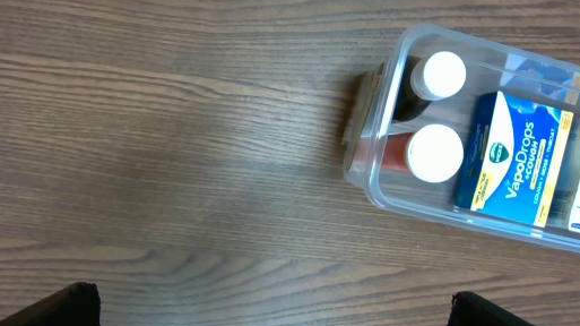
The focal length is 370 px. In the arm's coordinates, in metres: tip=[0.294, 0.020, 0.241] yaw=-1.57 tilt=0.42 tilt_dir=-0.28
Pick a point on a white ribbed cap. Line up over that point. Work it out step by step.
White ribbed cap: at (441, 71)
Going straight down, the gripper lands at: (239, 196)
Error right in the image ≈ 0.126 m
Error up in the image ≈ 0.093 m
Image right, in the arm's axes = (cos(yaw), sin(yaw)) = (cos(-1.57), sin(-1.57)) = (0.001, -1.000)
Image up, in the arm's axes = (-sin(yaw), cos(yaw)) = (1.000, 0.001)
Move = error right × image right + error up × image up = 0.126 × (0.001, -1.000) + 0.093 × (1.000, 0.001) = (0.093, -0.126) m
Target = tip + move = (0.294, 0.020) + (0.093, -0.126) = (0.387, -0.106) m
Distance to move = √(0.093² + (-0.126)²) = 0.157 m
Lined up before the move (within 0.02 m)? 0.157 ≥ 0.02, so no
